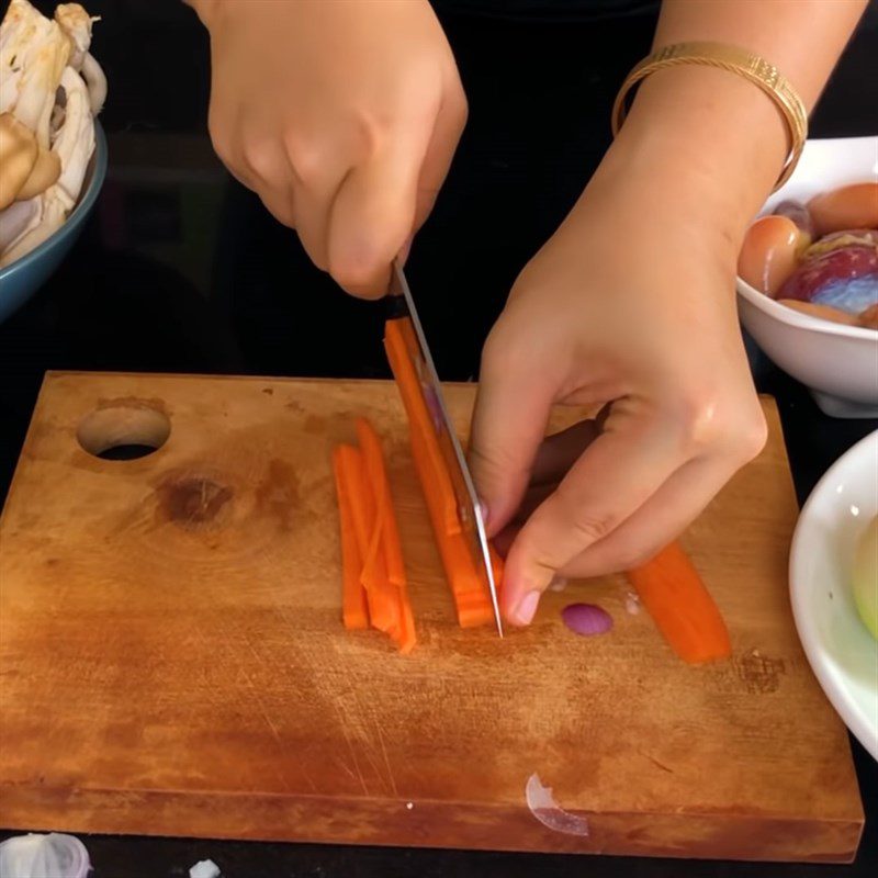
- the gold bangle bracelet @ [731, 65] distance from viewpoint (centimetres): 62.7
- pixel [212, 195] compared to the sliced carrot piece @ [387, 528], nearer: sliced carrot piece @ [387, 528]
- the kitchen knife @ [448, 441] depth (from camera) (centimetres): 64.3
